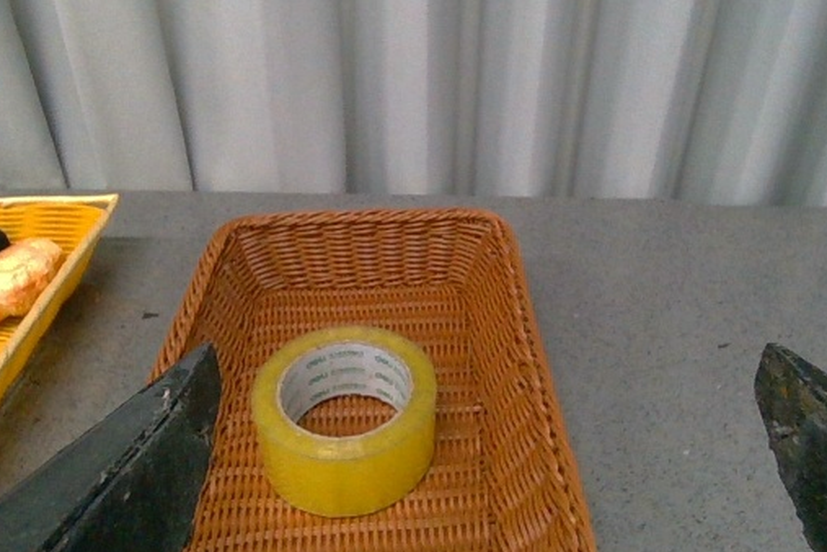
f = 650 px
From this photo, how wide is the tape? Use a full sentence.
=> Edge to edge, the tape spans 3.9 inches.
The basket and the tape: which is further from the camera? Use a full sentence.
=> Of the basket and the tape, the camera is farther from the basket.
